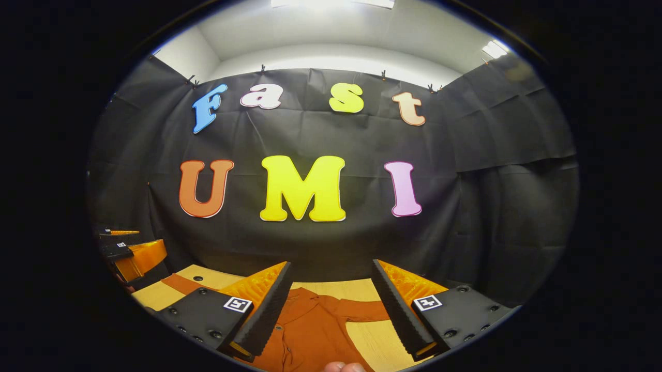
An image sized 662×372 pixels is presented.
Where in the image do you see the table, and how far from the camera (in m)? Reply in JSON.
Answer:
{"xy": [331, 287], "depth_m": 0.626}

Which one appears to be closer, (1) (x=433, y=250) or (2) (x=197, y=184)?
(2) (x=197, y=184)

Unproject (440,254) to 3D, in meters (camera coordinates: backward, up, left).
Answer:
(-0.756, -0.429, -0.642)

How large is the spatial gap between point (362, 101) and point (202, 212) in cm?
106.6

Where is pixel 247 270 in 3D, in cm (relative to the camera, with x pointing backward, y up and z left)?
(-62.0, -42.6, 39.4)

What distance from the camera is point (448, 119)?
0.859 m

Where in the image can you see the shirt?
(305, 331)

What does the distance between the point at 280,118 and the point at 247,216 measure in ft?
1.775

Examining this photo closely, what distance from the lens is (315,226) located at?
2.191ft

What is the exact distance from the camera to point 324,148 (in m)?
0.735

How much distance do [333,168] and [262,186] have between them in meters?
0.314

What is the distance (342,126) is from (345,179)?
0.317 metres

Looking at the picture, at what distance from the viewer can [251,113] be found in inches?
26.50

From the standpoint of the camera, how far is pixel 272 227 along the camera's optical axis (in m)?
0.637

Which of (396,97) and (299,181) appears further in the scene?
(396,97)

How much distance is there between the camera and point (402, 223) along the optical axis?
733mm

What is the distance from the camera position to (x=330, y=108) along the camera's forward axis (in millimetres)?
783

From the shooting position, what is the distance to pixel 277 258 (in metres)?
0.635

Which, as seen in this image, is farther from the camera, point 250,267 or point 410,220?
point 410,220
